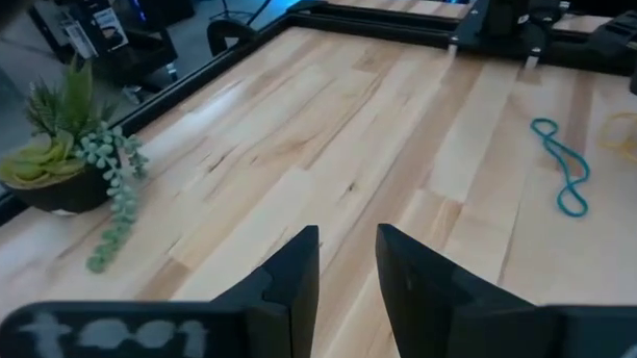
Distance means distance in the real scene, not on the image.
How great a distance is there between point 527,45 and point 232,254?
0.468 meters

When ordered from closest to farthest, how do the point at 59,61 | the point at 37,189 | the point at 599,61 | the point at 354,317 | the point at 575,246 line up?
the point at 354,317 → the point at 575,246 → the point at 37,189 → the point at 599,61 → the point at 59,61

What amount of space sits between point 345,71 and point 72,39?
241.4 cm

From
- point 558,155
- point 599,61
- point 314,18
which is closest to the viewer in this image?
point 558,155

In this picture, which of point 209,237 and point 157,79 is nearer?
point 209,237

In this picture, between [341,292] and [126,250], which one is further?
[126,250]

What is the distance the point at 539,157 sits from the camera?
1.118ft

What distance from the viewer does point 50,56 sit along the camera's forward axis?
105.68 inches

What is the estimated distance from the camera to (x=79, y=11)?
6.468ft

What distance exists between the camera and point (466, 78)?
0.459 metres

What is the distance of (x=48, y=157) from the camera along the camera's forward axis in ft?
0.989

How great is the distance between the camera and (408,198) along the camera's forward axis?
0.322 m

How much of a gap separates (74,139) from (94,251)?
108 mm

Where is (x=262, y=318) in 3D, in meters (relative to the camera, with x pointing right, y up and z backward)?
(-0.007, -0.016, -0.039)

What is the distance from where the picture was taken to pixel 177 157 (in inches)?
15.79

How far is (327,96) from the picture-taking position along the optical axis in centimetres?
46.3

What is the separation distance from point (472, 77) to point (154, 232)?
43.7cm

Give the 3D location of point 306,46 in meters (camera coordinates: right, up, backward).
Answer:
(-0.020, 0.228, -0.579)

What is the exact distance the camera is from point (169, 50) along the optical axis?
220.8 cm

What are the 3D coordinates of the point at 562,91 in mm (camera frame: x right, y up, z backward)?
(305, 110, -417)

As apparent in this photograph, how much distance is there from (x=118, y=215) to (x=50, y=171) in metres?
0.068

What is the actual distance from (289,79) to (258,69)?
0.066 m

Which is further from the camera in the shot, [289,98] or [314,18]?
[314,18]
